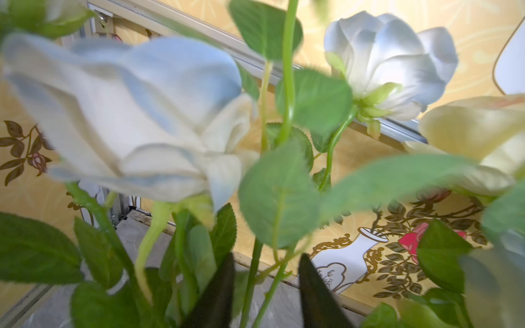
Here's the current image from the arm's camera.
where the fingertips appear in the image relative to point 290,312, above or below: Above.
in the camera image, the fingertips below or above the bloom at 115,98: Below.
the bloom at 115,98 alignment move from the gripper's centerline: Left: 4.1 centimetres and up: 7.9 centimetres.
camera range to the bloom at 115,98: 5.0 centimetres.
